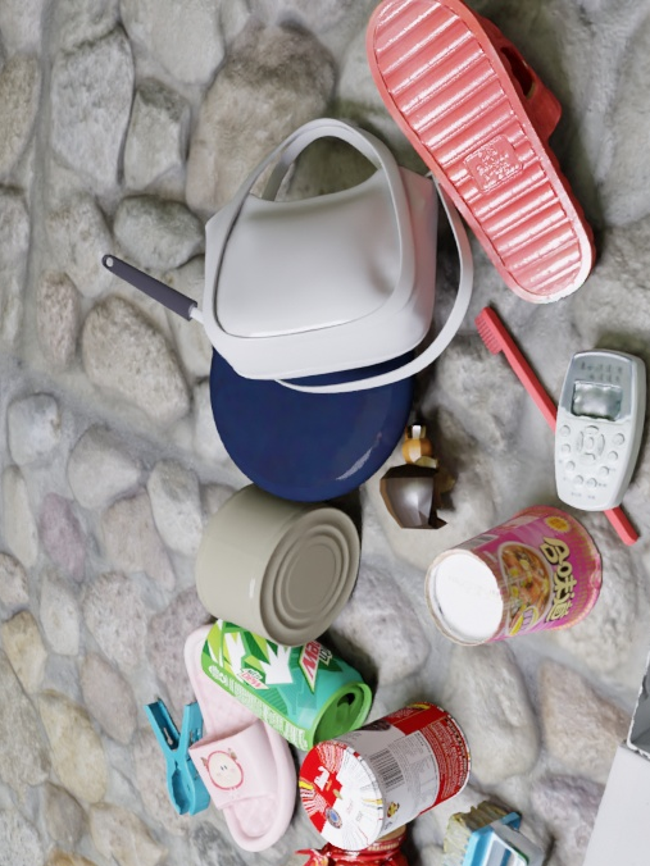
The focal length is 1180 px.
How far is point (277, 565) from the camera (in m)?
0.964
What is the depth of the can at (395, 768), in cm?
96.0
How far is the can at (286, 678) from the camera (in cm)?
104.7
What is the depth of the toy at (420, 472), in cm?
94.0
